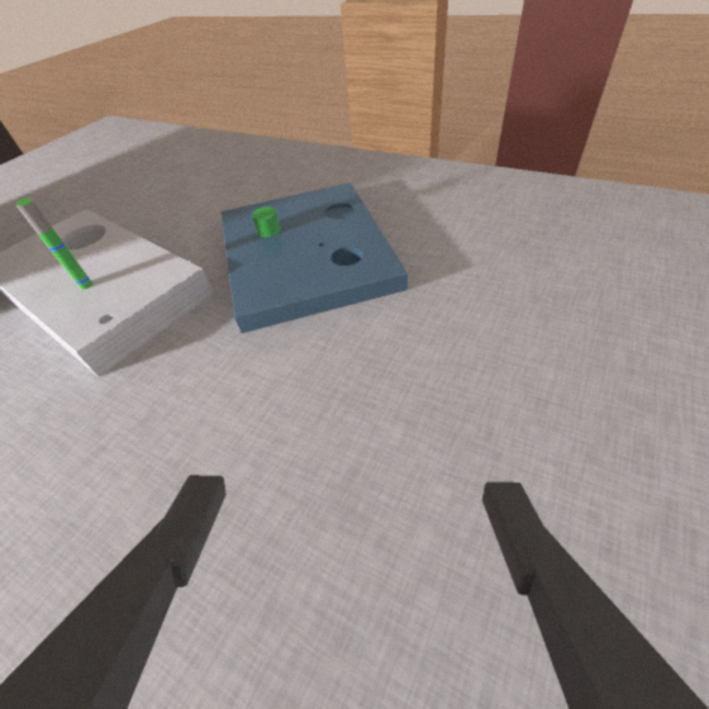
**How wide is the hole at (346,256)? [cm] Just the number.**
2

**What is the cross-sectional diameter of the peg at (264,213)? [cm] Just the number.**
2

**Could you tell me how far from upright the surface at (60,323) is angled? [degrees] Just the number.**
90

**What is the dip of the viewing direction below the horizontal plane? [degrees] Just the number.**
49

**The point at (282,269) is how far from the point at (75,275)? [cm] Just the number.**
14

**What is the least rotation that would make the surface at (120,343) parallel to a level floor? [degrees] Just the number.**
90

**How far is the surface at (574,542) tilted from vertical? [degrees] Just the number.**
90

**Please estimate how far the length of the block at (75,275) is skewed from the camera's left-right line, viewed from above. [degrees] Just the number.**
38

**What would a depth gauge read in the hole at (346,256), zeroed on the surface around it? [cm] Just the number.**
1

